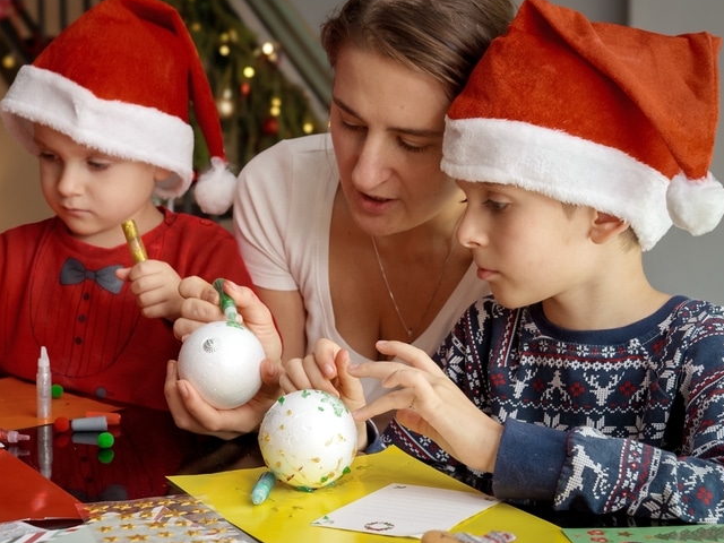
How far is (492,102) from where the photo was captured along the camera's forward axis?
4.14ft

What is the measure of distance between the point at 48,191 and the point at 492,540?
40.7 inches

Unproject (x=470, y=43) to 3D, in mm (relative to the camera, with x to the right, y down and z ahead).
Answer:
(145, -308, 1450)

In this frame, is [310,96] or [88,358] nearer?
[88,358]

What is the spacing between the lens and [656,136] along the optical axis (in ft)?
4.09

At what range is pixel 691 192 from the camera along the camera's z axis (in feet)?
3.86

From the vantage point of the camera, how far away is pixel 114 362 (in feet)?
5.46

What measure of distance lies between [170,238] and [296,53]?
1466 millimetres

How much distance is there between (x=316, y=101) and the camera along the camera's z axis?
3.82m

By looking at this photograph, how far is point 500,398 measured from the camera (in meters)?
1.42

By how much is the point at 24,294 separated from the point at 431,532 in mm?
1032

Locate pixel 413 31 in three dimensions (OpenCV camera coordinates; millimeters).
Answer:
(68, -321, 1428)

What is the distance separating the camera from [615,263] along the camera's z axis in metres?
1.37

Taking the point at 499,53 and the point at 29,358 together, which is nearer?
the point at 499,53

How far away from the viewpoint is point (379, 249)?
5.98 feet

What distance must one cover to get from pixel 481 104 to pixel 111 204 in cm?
69

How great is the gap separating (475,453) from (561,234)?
0.30 metres

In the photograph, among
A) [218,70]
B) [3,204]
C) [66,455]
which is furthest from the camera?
[3,204]

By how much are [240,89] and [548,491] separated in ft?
7.78

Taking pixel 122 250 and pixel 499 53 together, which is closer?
pixel 499 53

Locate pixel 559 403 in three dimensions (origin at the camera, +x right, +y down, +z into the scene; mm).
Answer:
(251, 168, 1381)

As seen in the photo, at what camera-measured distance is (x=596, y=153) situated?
1.24 meters

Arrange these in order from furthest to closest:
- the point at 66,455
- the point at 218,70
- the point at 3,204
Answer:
the point at 3,204 > the point at 218,70 > the point at 66,455
